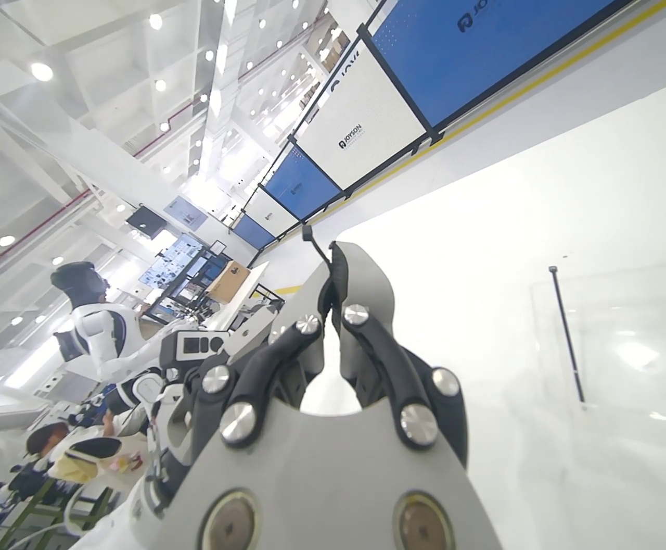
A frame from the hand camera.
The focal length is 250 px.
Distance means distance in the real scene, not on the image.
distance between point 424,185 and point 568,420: 6 ft.
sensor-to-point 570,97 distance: 4 ft.
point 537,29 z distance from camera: 5 ft.
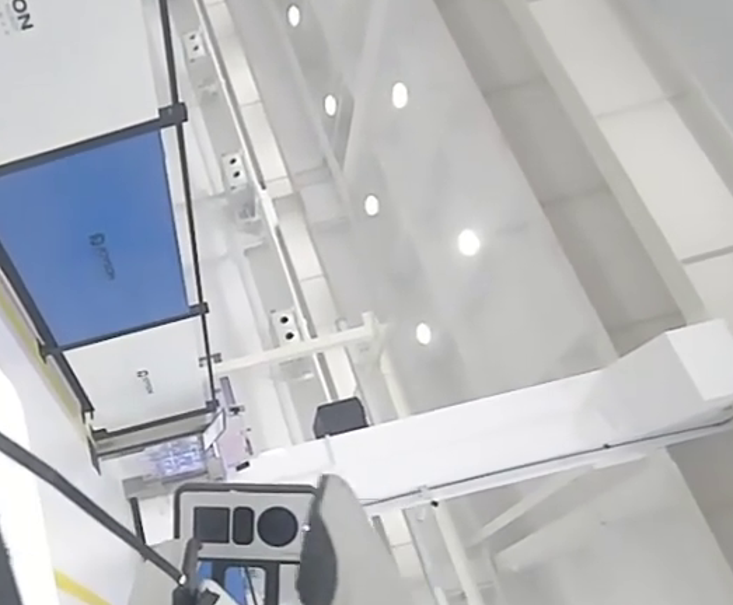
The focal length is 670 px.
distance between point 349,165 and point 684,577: 11 ft.
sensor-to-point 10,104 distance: 7 ft.
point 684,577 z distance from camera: 11 ft.
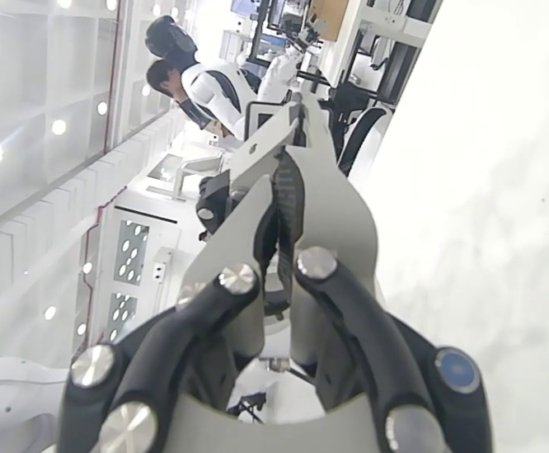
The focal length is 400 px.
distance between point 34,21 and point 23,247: 8 ft.
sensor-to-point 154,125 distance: 19 ft.
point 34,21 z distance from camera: 12 ft.
